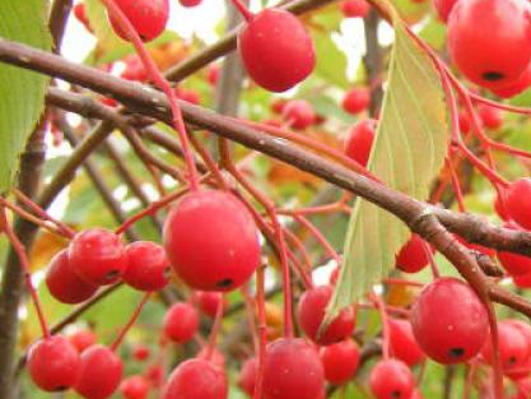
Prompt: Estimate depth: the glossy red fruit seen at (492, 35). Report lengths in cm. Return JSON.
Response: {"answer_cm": 15.1}

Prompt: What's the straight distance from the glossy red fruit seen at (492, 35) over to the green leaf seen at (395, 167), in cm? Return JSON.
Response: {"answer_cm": 2.8}

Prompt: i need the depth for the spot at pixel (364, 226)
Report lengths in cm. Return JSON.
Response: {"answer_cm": 16.8}

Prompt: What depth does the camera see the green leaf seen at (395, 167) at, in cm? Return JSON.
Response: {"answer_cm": 17.4}

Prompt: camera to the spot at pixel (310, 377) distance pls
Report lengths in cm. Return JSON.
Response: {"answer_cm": 18.0}

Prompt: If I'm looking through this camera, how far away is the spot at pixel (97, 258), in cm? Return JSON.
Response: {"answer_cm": 18.2}

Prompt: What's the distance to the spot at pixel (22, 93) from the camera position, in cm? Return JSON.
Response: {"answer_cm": 17.1}

